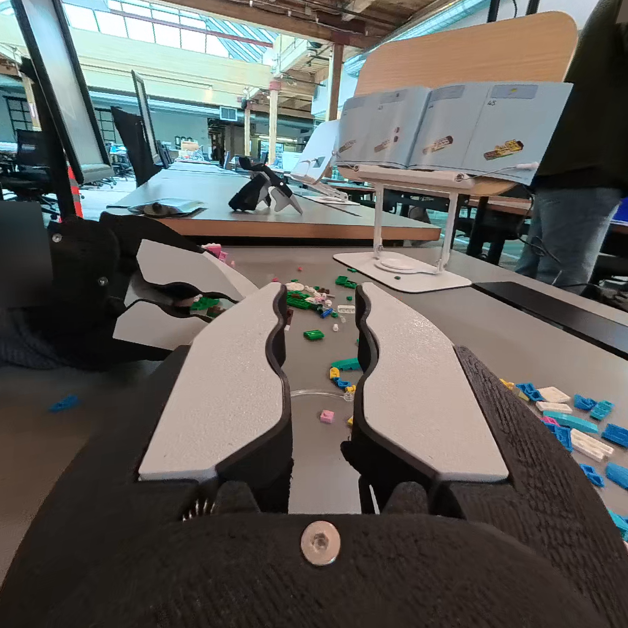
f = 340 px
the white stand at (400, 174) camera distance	53.4 centimeters
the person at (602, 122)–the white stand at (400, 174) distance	117.5 centimeters
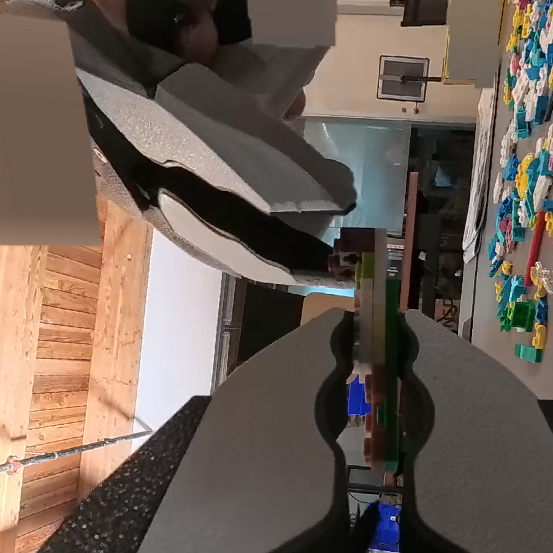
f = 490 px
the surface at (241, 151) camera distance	13.5 centimeters
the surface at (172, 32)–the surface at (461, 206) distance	431.2 centimeters
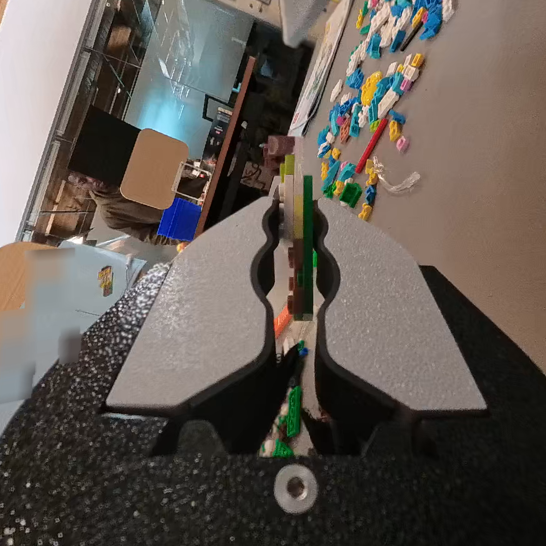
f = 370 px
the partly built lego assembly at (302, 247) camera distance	12.1 centimeters
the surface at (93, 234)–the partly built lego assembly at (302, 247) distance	421.9 centimeters
